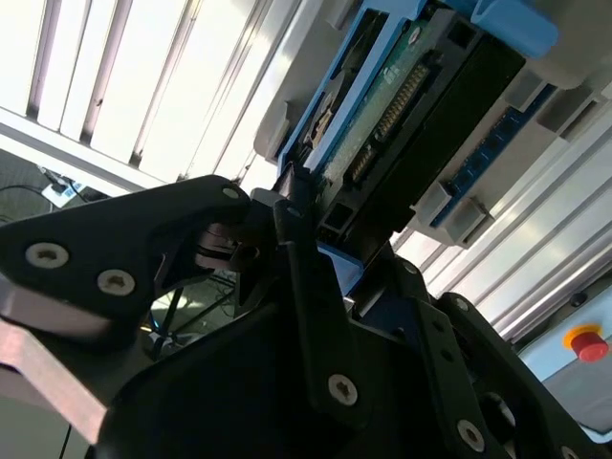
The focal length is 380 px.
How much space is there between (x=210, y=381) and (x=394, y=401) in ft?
0.124

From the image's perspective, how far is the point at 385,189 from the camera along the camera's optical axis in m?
0.113

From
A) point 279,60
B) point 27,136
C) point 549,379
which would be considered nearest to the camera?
point 279,60

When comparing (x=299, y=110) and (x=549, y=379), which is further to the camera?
(x=549, y=379)

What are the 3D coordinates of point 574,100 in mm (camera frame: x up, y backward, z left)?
(89, -262, -189)

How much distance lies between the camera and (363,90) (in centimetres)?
13.1

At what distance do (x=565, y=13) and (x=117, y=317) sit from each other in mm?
161

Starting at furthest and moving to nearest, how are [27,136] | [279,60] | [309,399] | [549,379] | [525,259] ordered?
[549,379] → [525,259] → [27,136] → [279,60] → [309,399]

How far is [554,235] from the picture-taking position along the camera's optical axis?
1.167 ft

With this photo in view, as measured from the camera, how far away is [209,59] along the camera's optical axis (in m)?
0.270

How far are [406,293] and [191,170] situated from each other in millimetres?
250

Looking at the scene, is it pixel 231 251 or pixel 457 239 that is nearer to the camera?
pixel 231 251

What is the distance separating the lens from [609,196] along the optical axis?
33.3 cm

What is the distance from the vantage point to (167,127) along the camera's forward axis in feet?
0.975

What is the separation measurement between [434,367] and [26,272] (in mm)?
79

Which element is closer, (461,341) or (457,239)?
(461,341)

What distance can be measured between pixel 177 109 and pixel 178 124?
12 millimetres

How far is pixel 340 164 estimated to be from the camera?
4.95 inches

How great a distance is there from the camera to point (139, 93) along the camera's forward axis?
28.3cm

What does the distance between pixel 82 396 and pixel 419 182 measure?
3.74 inches

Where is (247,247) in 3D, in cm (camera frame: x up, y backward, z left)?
(-0.6, -11.1, 1.7)

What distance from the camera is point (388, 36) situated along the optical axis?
0.123m

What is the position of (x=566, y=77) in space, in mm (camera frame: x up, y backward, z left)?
(56, -139, -97)
